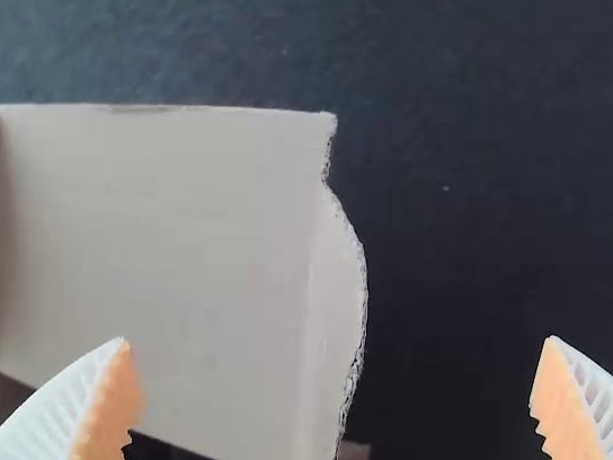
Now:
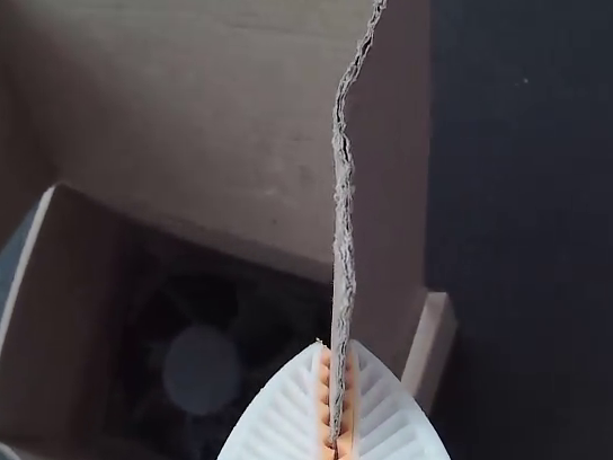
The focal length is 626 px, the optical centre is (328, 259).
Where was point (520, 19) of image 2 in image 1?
[441, 102]
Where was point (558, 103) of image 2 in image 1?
[483, 207]
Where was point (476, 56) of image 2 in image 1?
[392, 158]
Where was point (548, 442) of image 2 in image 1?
out of view
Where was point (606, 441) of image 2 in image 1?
out of view
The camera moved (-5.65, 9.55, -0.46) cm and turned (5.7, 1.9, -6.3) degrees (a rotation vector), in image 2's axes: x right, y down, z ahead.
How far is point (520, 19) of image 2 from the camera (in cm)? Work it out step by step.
Match in image 1: (441, 102)
Lens distortion: too large to triangulate
Estimated depth ≈ 32.1 cm
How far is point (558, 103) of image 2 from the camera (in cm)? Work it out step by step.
Match in image 1: (483, 207)
Lens distortion: too large to triangulate
Estimated depth ≈ 30.2 cm
